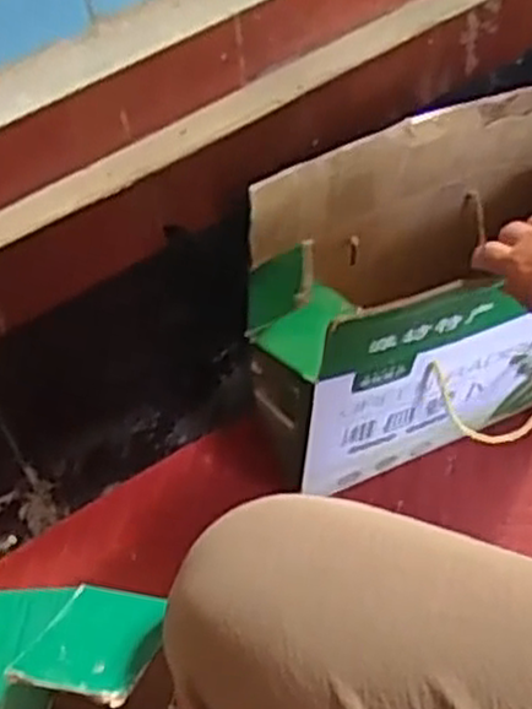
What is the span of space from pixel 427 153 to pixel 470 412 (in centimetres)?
26.1

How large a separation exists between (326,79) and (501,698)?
1.798 ft

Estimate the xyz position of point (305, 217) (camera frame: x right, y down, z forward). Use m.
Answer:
(0.034, -0.111, 0.774)

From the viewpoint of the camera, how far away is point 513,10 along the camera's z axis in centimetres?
85.2

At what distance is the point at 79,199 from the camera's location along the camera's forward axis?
70.4 centimetres

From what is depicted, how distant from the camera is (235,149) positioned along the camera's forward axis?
0.753 m

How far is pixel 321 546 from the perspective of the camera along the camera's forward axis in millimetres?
390

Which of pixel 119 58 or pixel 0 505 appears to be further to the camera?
pixel 0 505

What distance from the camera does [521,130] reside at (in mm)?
806

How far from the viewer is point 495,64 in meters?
0.900

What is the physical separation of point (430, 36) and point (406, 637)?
586mm

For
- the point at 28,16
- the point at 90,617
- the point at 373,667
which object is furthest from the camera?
the point at 28,16

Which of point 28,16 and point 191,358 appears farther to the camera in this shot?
point 191,358

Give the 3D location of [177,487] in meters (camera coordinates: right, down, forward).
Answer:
(-0.093, 0.140, 0.939)

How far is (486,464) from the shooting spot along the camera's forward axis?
3.165ft

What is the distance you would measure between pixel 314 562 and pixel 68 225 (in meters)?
0.385

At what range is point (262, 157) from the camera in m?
0.790

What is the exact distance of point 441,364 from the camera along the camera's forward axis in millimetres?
786

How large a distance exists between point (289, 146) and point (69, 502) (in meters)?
0.410

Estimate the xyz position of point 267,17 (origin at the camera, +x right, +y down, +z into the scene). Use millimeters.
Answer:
(2, -256, 741)

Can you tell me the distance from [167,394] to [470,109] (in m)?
0.386

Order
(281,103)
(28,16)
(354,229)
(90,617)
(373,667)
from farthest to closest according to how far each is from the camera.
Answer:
(354,229), (281,103), (28,16), (90,617), (373,667)

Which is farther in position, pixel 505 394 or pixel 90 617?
pixel 505 394
